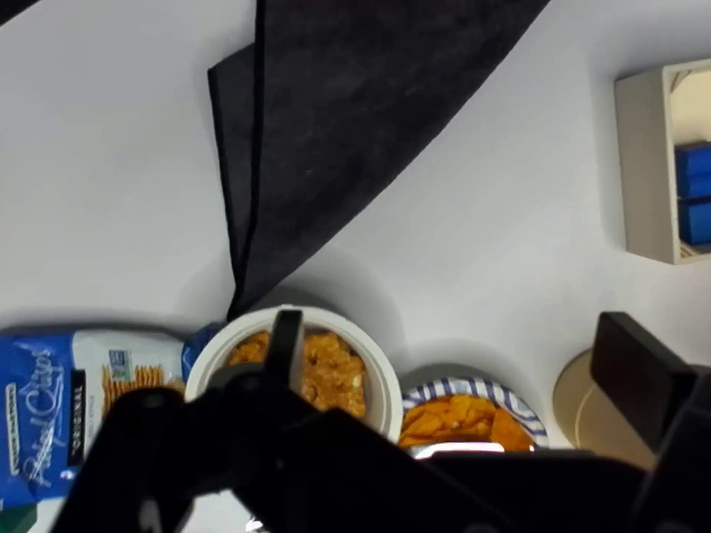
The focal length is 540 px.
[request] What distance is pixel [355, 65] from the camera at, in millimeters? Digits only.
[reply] 378
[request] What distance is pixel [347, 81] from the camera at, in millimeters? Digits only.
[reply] 381
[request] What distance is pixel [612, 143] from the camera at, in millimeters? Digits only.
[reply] 417
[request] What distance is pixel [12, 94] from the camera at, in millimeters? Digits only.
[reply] 396
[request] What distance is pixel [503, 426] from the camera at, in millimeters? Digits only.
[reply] 434
